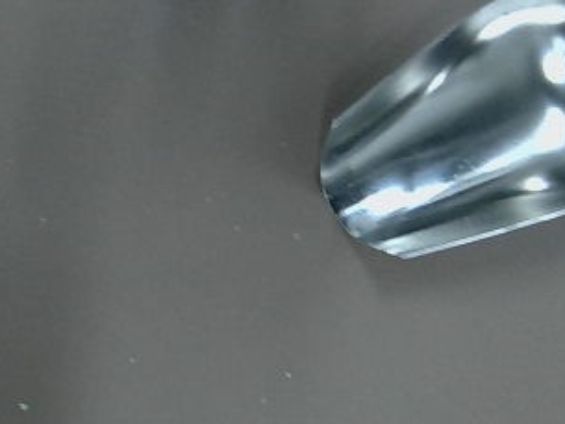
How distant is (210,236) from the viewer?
1.265 ft

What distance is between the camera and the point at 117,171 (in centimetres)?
38.1

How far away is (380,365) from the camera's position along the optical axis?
0.393m

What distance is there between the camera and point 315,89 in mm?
399

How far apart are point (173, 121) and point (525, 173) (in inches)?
6.20

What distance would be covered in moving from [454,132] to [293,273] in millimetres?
94

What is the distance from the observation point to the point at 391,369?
0.394 m

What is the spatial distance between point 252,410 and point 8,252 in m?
0.129

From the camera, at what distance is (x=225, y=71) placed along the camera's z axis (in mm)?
392

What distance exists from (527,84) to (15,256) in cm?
23.8

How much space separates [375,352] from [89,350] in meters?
0.128

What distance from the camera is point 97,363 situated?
0.373 meters

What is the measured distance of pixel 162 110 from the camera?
386 mm

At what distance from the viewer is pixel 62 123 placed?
0.379 meters

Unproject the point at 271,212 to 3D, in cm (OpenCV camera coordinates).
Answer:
(-0.5, 0.0, 39.1)

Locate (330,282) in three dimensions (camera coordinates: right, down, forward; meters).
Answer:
(0.022, 0.032, 0.393)

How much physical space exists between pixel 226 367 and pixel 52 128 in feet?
0.436

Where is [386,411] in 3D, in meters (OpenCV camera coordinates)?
(0.046, 0.090, 0.392)
